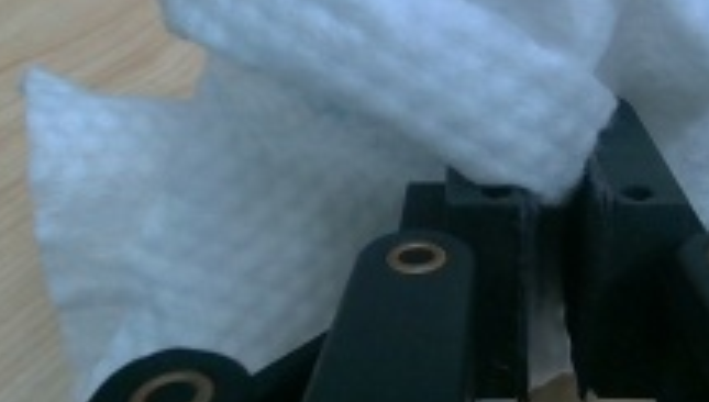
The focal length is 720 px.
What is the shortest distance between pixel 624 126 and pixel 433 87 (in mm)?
26

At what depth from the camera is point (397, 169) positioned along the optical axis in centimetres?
10.5

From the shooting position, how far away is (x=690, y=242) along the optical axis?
69 millimetres

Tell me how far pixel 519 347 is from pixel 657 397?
0.052 feet

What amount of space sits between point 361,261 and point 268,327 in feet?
0.22

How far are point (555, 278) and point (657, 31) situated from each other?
0.114 ft

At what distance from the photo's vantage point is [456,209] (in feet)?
0.27

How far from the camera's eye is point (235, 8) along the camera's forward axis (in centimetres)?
8.9

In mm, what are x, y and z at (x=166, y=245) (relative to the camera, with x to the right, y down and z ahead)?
(-37, 8, 154)

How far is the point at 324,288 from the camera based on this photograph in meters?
0.13

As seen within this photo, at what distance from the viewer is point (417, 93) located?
0.08 meters

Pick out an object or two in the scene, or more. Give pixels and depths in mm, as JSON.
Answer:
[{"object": "white tissue sheet", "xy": [430, 74], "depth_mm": 82}]

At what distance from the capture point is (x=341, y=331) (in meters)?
0.06

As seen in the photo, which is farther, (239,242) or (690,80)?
(239,242)

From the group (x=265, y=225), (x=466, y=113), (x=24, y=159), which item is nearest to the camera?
(x=466, y=113)

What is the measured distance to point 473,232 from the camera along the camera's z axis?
0.265ft

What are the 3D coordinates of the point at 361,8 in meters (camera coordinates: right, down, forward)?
(0.001, -0.022, 0.082)

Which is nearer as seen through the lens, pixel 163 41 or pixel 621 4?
pixel 621 4
